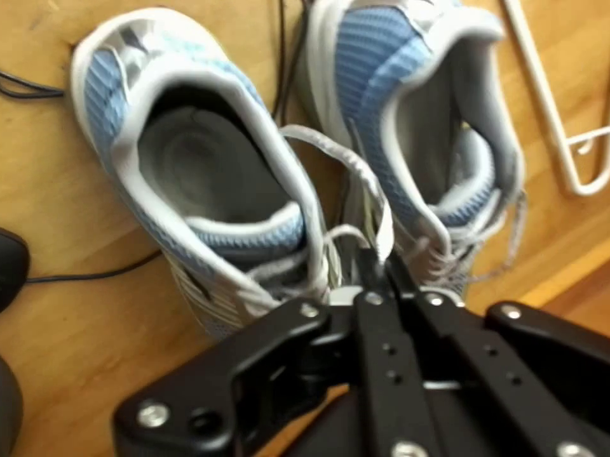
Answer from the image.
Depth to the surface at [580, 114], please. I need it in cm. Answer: 39
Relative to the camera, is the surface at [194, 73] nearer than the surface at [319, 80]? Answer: yes
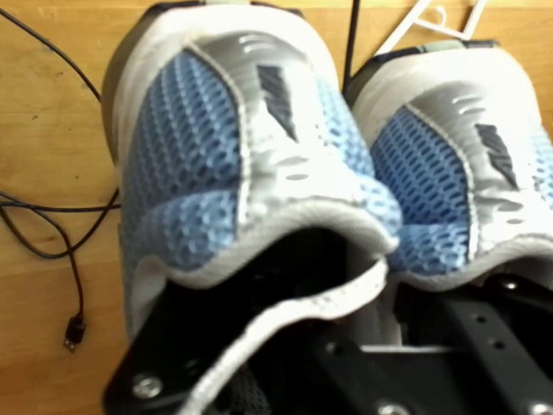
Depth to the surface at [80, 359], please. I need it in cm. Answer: 36
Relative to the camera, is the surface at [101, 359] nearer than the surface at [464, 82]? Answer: no
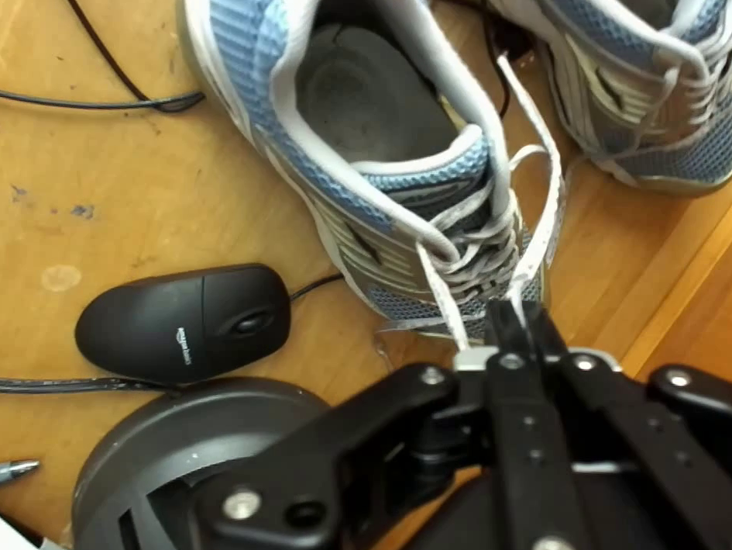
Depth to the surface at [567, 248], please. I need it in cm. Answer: 39
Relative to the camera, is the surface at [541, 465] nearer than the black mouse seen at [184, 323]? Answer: yes
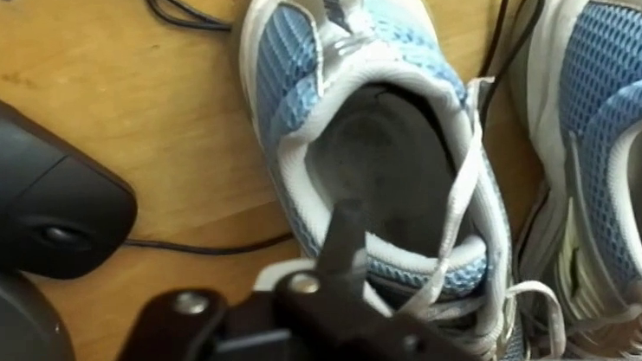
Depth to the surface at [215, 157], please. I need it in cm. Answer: 30
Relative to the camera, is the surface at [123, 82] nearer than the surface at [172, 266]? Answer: yes
